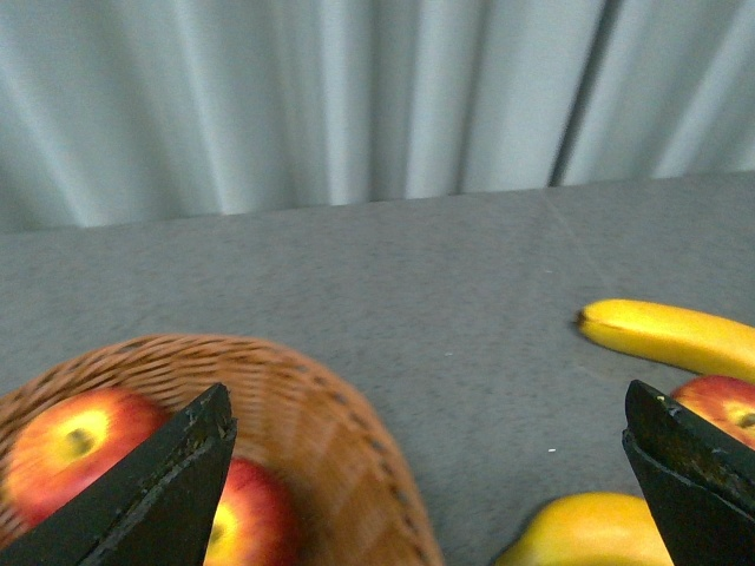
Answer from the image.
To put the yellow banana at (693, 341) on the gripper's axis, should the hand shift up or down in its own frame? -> down
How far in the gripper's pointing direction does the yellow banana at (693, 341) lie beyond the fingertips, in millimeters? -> 187 millimeters
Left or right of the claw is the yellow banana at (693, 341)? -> right
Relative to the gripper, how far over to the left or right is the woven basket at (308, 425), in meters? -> left 0.046 meters
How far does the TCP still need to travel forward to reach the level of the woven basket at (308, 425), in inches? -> 4.2 inches
